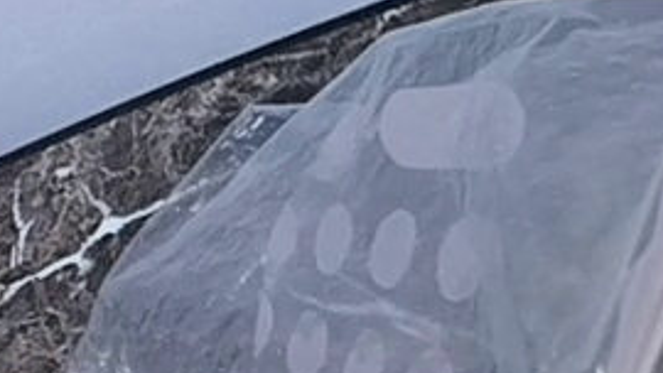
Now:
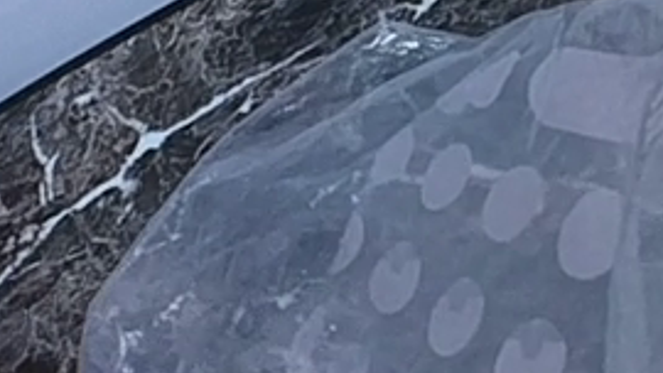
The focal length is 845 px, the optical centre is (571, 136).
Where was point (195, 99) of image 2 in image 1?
[155, 191]
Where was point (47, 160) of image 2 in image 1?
[23, 225]
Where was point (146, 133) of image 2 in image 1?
[108, 217]
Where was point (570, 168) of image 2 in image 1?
[472, 317]
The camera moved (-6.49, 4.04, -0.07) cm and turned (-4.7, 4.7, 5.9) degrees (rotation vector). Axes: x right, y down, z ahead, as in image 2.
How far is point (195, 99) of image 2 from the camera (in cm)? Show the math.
Match in image 1: (155, 191)
Lens distortion: too large to triangulate
Depth by eye ~ 40.5 cm
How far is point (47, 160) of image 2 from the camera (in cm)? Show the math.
Match in image 1: (23, 225)
Lens distortion: too large to triangulate
Depth by eye ~ 40.1 cm
